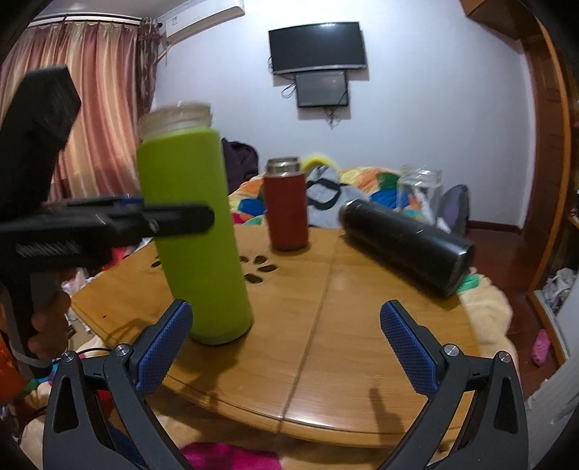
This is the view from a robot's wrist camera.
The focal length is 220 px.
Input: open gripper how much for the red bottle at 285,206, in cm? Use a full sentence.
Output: To grasp the red bottle at 285,206, the gripper must open about 5.9cm.
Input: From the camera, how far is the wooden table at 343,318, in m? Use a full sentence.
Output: The estimated depth of the wooden table at 343,318 from the camera is 0.193m.
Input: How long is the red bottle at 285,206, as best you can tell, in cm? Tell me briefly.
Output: The estimated length of the red bottle at 285,206 is 13.3cm.
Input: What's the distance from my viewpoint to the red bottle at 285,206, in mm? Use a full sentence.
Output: The range from the camera to the red bottle at 285,206 is 299mm.
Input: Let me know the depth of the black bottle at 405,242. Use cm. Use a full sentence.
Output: Looking through the camera, the black bottle at 405,242 is about 22.8cm away.
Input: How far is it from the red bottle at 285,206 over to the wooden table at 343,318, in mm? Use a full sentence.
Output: A straight line from the red bottle at 285,206 to the wooden table at 343,318 would be 167mm long.
